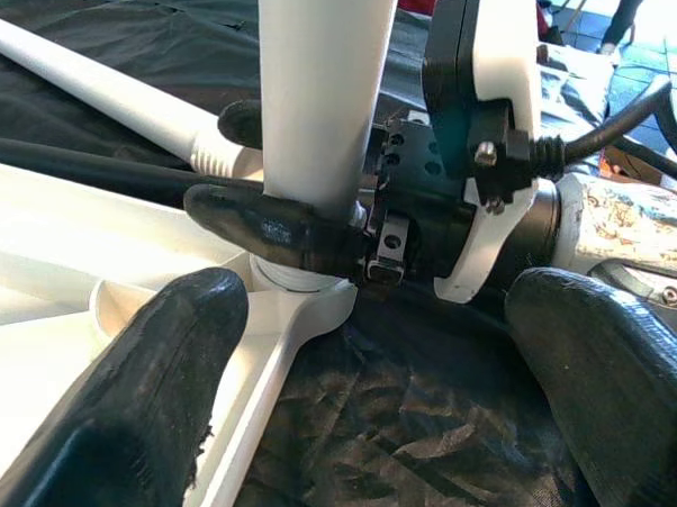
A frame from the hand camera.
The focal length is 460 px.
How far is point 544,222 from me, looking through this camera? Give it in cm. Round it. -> 17 cm.
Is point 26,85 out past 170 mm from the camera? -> Yep.
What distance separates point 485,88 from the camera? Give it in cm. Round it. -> 12 cm.
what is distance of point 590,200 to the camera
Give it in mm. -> 165 mm.
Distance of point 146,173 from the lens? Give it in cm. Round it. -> 27 cm.
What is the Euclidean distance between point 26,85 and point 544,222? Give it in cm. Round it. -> 42 cm.
